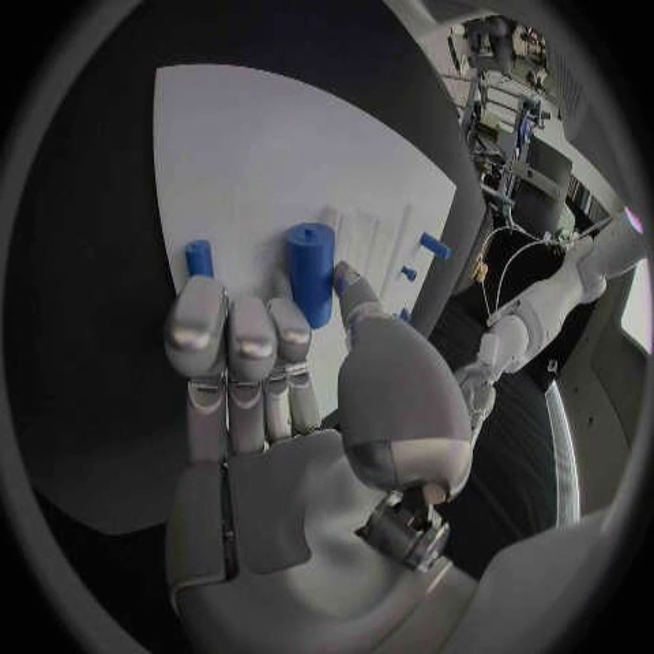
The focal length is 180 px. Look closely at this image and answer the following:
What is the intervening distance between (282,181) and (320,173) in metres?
0.029

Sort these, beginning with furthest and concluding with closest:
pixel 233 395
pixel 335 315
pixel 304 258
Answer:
pixel 335 315 > pixel 304 258 > pixel 233 395

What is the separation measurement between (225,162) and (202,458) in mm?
120

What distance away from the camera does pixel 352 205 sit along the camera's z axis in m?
0.139

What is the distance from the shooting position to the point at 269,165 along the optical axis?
0.090 m

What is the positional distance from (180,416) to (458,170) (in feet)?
1.542

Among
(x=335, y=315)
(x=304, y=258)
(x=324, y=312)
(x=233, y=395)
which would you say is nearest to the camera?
(x=233, y=395)

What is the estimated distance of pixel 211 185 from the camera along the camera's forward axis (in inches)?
3.04

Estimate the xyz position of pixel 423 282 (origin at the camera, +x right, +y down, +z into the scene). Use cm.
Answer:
(20.4, -6.9, 33.1)

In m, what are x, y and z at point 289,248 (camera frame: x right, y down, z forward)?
(-0.020, -0.039, 0.110)

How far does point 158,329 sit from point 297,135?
136mm

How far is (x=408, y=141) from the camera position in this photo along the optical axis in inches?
5.34

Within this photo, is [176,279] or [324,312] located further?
[324,312]

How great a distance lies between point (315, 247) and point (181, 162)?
84 millimetres

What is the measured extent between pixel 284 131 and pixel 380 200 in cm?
10.6

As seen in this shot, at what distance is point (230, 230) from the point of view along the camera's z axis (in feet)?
0.317

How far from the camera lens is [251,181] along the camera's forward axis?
8.9 centimetres

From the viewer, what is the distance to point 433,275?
1.190ft

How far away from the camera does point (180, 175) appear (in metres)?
0.064

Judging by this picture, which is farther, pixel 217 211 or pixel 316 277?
pixel 316 277

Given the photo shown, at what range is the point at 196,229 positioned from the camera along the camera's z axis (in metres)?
0.083

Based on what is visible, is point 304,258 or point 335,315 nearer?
point 304,258

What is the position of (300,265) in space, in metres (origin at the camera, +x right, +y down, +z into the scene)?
(-0.013, -0.030, 0.111)
